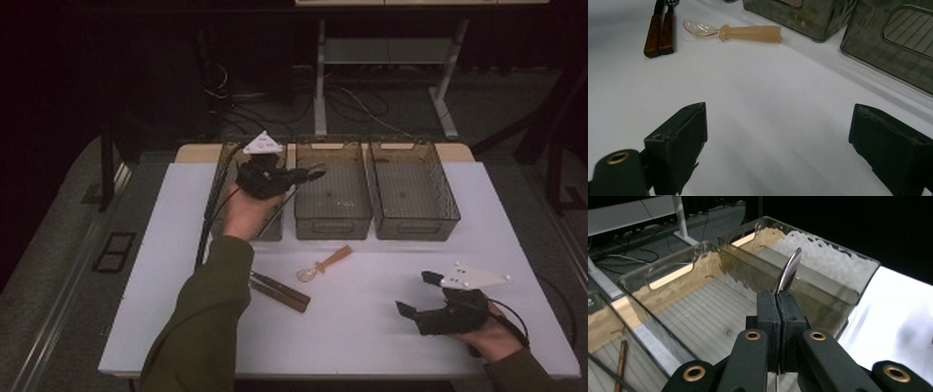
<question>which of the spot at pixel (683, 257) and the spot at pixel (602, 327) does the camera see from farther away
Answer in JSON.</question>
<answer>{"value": "spot at pixel (683, 257)"}</answer>
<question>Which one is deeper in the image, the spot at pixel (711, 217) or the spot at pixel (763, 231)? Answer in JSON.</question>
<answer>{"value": "spot at pixel (711, 217)"}</answer>
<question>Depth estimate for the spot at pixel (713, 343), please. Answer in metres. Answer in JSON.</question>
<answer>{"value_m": 0.268}</answer>
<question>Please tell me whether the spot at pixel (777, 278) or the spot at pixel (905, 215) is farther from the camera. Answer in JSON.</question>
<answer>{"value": "spot at pixel (905, 215)"}</answer>
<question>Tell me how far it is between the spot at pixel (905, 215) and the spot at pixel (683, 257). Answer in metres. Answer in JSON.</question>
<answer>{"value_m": 0.903}</answer>
